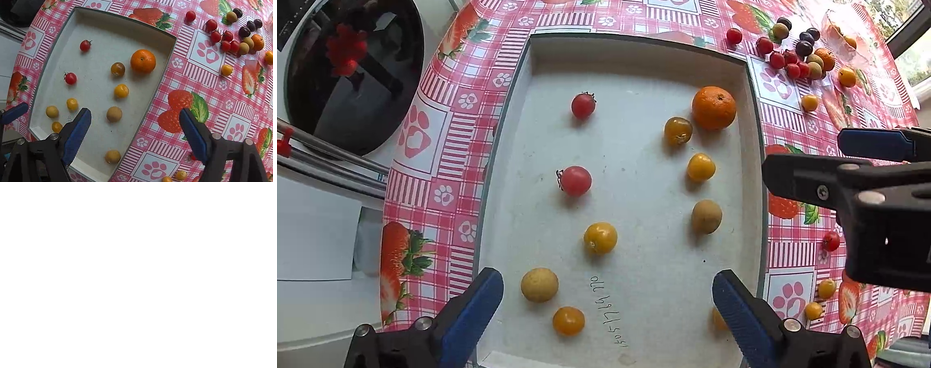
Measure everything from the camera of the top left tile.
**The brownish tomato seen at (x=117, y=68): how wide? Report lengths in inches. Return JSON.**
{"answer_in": 0.9}

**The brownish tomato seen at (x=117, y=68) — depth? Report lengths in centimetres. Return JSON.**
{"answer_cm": 20.2}

